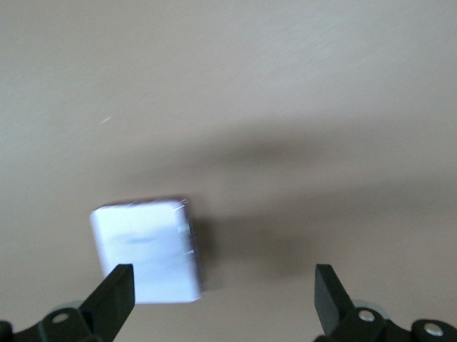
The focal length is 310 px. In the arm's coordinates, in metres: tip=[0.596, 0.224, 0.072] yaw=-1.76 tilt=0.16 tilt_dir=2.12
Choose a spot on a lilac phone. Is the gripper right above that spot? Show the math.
Lilac phone: at (148, 251)
Spot straight below the gripper: (243, 213)
Gap right in the picture ≈ -0.074 m
Gap up in the picture ≈ -0.026 m
Picture right, in the arm's axes = (cos(yaw), sin(yaw)) = (cos(-1.76), sin(-1.76)) = (-0.188, -0.982)
Picture up, in the arm's axes = (-sin(yaw), cos(yaw)) = (0.982, -0.188)
Move = gap right × picture right + gap up × picture up = -0.074 × (-0.188, -0.982) + (-0.026) × (0.982, -0.188) = (-0.012, 0.078) m
Target = tip + move = (0.596, 0.224) + (-0.012, 0.078) = (0.584, 0.302) m
Length of the move = √((-0.012)² + 0.078²) = 0.079 m
Lined up (within 0.02 m)? 0.079 ≥ 0.02, so no
